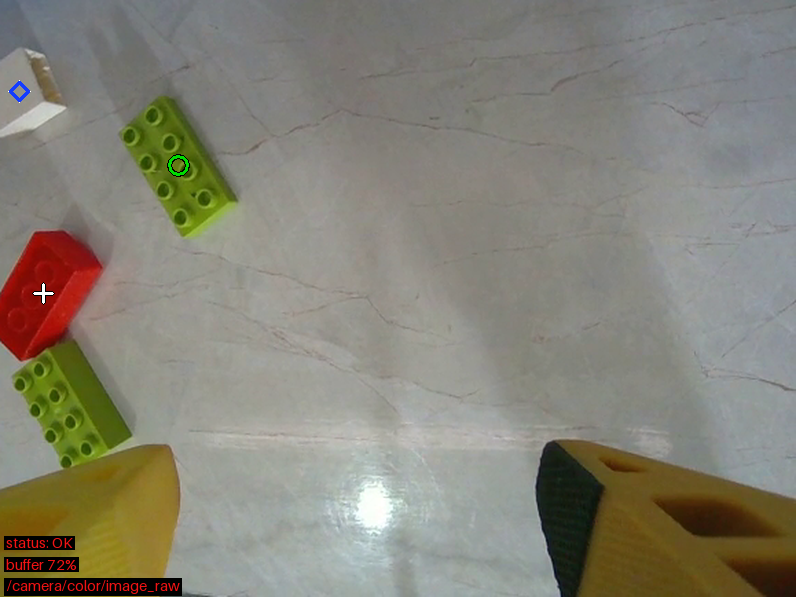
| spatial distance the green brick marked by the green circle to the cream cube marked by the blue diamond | 0.097 meters |
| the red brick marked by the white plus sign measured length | 0.069 meters |
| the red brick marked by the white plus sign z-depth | 0.275 meters |
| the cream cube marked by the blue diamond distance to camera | 0.274 meters |
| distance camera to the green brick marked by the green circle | 0.259 meters |
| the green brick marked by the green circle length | 0.062 meters |
